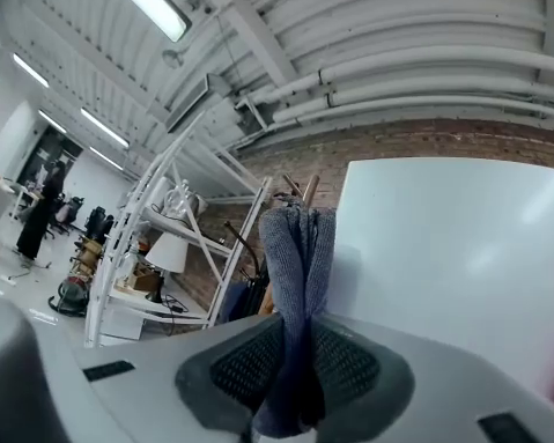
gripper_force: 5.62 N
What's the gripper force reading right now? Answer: 5.62 N
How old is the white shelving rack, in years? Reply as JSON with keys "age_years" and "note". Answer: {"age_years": null, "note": "can't tell from a photo"}
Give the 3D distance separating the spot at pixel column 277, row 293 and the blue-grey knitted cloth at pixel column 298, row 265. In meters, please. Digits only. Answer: 0.022
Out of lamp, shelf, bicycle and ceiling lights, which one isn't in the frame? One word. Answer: Bicycle
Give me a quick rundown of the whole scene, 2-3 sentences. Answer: The gripper is holding a blue-grey knitted cloth up close, next to a big plain white panel. Behind it there's a white metal rack with a lamp and assorted items, plus a brick wall with white pipes above. Off to the left is an open room with chairs and a person in dark clothes.
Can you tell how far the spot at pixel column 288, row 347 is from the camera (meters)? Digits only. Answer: 0.093
